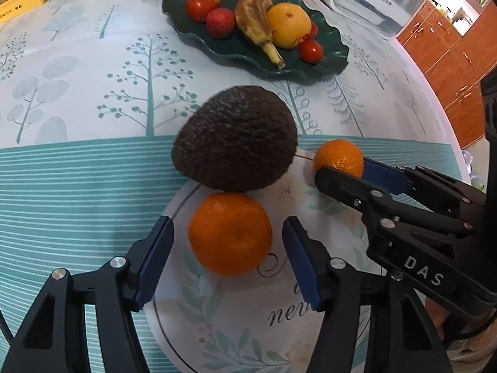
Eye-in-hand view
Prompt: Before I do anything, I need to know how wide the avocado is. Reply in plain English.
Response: Somewhere near 6.0 centimetres.

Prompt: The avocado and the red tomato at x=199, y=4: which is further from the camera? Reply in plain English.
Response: Farther: the red tomato

